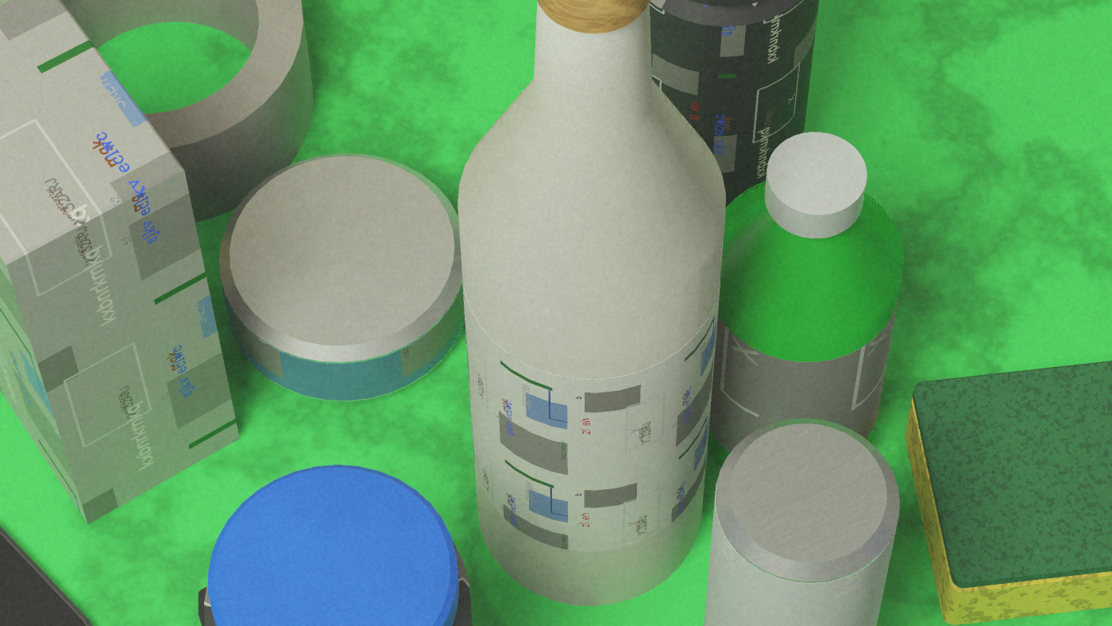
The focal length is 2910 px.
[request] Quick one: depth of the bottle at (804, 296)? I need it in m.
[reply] 0.889
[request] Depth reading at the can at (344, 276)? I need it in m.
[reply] 0.989
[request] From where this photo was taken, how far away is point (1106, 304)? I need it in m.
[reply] 1.022
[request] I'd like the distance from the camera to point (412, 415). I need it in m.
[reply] 1.001
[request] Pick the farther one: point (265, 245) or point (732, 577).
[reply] point (265, 245)
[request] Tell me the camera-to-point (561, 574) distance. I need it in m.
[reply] 0.946
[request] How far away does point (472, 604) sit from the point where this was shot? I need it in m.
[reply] 0.964
